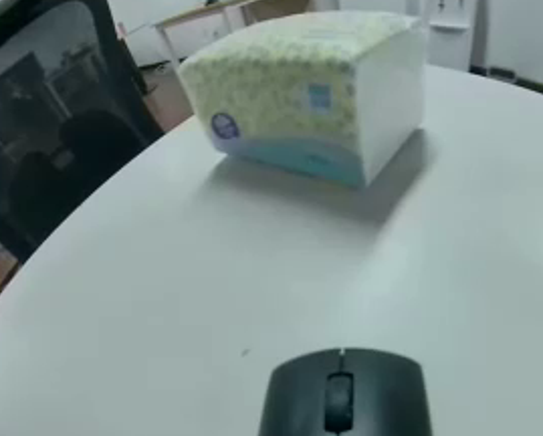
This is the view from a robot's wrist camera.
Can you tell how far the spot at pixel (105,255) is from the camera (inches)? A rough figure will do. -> 9 inches
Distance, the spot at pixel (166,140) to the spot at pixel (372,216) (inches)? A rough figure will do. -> 10 inches
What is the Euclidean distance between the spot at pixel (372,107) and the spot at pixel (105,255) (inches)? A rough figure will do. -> 8 inches
